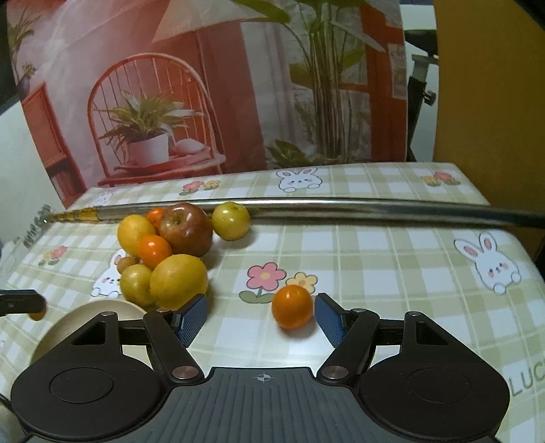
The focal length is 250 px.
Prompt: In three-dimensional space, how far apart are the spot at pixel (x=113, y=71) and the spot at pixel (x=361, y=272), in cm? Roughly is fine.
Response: Roughly 75 centimeters in a straight line.

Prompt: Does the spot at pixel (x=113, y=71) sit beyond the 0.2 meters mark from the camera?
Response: yes

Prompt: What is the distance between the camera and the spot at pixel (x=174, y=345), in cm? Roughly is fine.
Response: Approximately 7 centimeters.

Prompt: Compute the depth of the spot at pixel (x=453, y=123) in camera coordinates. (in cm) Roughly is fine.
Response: 35 centimeters, roughly.

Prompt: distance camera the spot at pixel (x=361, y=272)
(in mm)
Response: About 244 millimeters.

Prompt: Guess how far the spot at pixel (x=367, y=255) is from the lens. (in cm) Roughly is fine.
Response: Around 26 centimeters.

